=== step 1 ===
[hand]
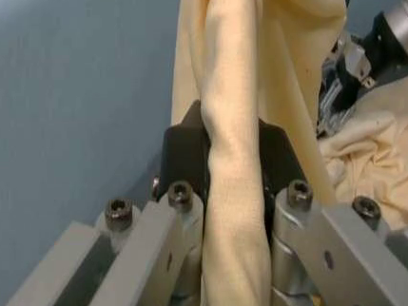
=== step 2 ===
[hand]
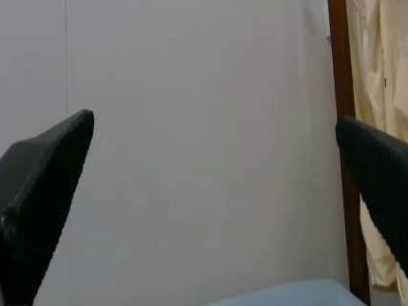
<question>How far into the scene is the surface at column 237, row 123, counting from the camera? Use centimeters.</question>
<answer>Roughly 78.6 cm from the viewpoint.</answer>
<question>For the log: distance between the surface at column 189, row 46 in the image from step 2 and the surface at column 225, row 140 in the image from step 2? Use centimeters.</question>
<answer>Roughly 19.2 cm in a straight line.</answer>
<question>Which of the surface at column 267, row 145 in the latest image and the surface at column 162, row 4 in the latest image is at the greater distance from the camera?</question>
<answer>The surface at column 267, row 145 in the latest image is further.</answer>
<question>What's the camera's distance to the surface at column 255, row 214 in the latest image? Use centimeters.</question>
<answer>80.7 cm or so.</answer>
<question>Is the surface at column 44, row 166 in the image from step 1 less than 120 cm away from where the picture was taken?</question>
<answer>yes</answer>
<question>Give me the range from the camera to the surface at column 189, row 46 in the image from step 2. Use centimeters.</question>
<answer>It's 72.7 cm away.</answer>
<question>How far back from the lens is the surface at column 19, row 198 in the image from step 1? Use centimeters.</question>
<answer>53.1 cm, roughly.</answer>
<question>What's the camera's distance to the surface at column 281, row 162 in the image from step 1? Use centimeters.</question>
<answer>Depth: 11.3 cm.</answer>
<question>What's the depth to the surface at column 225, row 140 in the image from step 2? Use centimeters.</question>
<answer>Somewhere near 76.5 cm.</answer>
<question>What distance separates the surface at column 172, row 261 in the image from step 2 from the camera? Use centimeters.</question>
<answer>I'd estimate 70.2 cm.</answer>
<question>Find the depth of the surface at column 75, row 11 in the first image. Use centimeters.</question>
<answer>52.3 cm from the camera.</answer>
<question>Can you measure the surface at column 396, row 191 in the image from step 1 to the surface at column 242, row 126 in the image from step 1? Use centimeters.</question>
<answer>49.7 cm</answer>
